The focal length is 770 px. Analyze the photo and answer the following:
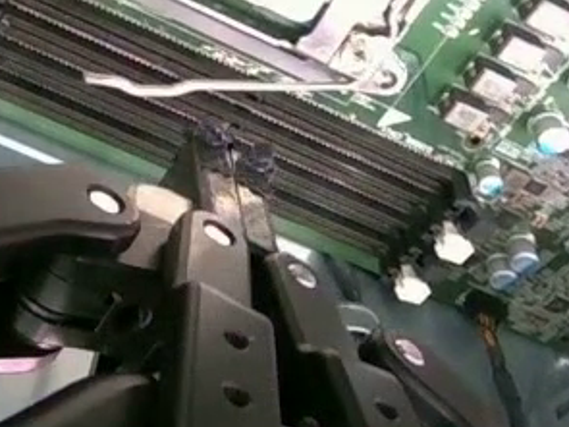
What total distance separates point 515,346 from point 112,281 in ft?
0.638

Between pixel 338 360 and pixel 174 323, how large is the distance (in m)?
0.023

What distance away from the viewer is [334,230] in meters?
0.242

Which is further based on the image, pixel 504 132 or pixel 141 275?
pixel 504 132

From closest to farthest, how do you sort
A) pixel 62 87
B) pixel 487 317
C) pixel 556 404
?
pixel 62 87 < pixel 556 404 < pixel 487 317

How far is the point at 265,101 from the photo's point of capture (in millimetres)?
212

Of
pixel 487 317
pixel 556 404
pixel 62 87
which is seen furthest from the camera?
pixel 487 317

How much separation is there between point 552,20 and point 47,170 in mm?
133

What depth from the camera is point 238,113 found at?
0.704 ft

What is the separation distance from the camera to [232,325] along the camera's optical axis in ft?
0.308

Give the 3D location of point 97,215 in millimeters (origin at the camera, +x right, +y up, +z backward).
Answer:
(-26, 0, -105)

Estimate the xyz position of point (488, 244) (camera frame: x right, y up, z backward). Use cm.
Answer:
(6.1, -1.0, -24.7)

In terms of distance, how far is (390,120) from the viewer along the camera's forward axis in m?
0.218

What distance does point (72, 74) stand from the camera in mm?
205

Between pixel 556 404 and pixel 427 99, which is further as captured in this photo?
pixel 556 404

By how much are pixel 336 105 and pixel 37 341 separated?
129 millimetres

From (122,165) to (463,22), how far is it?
0.332 ft

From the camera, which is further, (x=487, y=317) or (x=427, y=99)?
(x=487, y=317)

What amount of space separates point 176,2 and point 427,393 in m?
0.120

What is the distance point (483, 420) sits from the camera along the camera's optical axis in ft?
0.374

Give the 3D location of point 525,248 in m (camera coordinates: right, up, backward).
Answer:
(0.070, -0.010, -0.241)

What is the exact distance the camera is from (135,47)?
20.1 cm

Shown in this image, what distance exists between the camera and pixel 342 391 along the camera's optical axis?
0.095 m
